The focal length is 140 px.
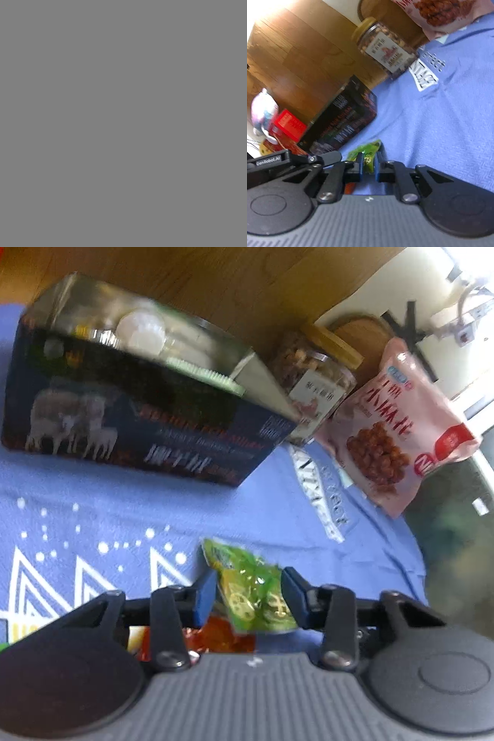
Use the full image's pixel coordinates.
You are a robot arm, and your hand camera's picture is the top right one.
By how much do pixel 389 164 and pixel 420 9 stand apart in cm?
32.3

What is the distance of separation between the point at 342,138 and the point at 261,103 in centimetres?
38.9

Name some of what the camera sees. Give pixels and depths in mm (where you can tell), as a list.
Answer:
- clear yellow-lidded nut jar (383,49)
- pastel plush toy (264,112): 417 mm
- red cardboard box (289,126): 478 mm
- blue printed cloth (457,118): 118 mm
- brown wood-grain panel (302,62): 409 mm

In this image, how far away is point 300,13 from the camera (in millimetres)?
298

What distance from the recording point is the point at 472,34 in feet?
0.494

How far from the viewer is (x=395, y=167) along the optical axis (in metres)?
0.090

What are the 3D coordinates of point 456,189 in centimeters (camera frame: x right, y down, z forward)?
(4.3, 3.2, 5.5)

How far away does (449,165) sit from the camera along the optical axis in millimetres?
99

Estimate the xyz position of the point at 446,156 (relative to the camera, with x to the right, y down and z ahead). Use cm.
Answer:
(6.5, 2.8, 10.6)

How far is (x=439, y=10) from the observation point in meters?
0.193

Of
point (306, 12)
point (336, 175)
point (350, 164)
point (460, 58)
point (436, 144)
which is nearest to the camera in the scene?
point (336, 175)

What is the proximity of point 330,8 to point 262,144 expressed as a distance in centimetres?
64.7

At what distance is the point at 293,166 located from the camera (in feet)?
0.462

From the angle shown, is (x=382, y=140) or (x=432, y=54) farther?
(x=432, y=54)

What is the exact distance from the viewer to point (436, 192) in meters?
0.055

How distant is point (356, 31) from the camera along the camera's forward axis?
280 millimetres

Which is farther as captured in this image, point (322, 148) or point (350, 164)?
point (322, 148)

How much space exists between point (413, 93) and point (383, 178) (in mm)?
153
